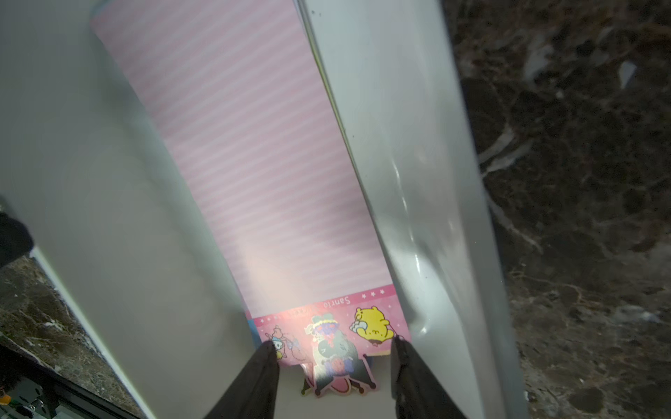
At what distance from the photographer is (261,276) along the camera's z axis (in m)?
0.143

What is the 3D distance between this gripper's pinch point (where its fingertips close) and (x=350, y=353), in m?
0.051

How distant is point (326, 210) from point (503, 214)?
0.087 metres

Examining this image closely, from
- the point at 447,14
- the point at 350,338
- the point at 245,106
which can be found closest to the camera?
the point at 447,14

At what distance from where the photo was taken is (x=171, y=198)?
138 mm

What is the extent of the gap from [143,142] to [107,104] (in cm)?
2.1

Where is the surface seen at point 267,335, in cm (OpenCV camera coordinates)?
(-4.1, 7.1, 14.9)

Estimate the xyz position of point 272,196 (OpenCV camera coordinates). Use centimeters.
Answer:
(-3.2, -1.0, 12.8)

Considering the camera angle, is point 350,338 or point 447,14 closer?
point 447,14

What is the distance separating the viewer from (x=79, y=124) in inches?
4.29

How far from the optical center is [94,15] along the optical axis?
112 millimetres

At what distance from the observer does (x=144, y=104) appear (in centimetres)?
12.6

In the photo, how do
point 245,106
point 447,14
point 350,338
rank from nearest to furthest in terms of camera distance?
1. point 447,14
2. point 245,106
3. point 350,338

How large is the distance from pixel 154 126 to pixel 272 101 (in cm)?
7.0

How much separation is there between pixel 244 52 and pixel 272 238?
87mm

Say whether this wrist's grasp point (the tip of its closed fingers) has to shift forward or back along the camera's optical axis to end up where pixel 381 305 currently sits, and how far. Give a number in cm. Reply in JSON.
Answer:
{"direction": "forward", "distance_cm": 3.7}

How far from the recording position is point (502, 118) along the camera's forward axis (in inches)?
4.04

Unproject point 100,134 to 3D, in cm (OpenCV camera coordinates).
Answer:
(-11.4, -3.7, 11.5)

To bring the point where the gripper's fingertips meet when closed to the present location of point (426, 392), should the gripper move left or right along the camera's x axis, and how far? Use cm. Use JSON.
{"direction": "right", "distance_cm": 2.6}

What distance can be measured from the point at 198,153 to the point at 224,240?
0.159 feet

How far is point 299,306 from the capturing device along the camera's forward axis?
0.462ft

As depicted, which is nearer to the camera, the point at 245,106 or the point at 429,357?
the point at 245,106

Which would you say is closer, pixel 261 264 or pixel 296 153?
pixel 296 153

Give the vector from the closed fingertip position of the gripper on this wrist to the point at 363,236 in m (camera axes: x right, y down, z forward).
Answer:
(0.016, -0.040, 0.032)

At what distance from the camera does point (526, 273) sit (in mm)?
119

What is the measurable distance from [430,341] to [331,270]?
7.3cm

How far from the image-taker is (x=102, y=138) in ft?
0.380
